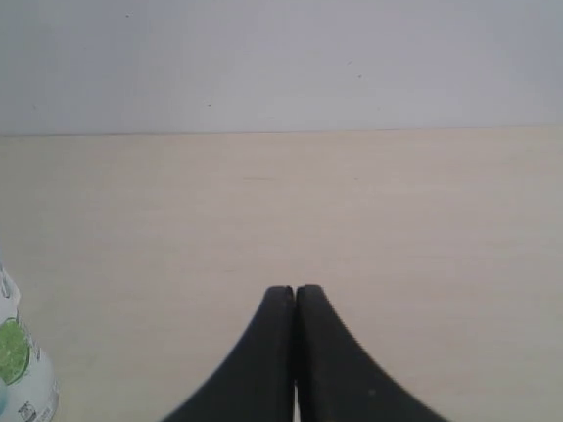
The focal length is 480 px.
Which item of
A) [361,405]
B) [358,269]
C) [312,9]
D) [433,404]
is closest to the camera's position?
[361,405]

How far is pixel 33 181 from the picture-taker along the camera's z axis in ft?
2.05

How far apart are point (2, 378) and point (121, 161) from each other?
0.42 meters

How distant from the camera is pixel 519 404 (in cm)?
35.2

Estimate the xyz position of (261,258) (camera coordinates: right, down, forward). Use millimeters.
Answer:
(-20, 48, 489)

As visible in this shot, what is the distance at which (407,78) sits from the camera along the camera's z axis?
696mm

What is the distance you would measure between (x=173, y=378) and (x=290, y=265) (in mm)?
155

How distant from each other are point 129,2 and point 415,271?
1.638 ft

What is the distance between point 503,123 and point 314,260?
0.44 m

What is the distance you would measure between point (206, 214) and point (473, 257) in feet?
0.95

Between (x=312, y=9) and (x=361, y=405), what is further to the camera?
(x=312, y=9)

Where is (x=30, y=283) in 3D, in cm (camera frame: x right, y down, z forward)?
(-23.5, 6.8, 46.6)

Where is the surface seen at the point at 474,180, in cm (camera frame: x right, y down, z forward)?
(24.5, -3.9, 61.0)

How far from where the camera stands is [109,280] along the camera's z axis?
1.532ft

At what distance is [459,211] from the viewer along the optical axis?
1.814 ft

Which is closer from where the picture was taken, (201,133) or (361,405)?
(361,405)

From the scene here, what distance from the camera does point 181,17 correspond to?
0.65 metres

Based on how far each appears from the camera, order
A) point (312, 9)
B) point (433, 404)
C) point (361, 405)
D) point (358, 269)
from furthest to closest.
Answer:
1. point (312, 9)
2. point (358, 269)
3. point (433, 404)
4. point (361, 405)

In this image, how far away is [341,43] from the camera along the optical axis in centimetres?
66.5

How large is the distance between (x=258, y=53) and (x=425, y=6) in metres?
0.23

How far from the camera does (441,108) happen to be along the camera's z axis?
723mm

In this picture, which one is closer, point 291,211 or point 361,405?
point 361,405

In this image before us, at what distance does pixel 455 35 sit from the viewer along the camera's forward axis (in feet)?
2.16
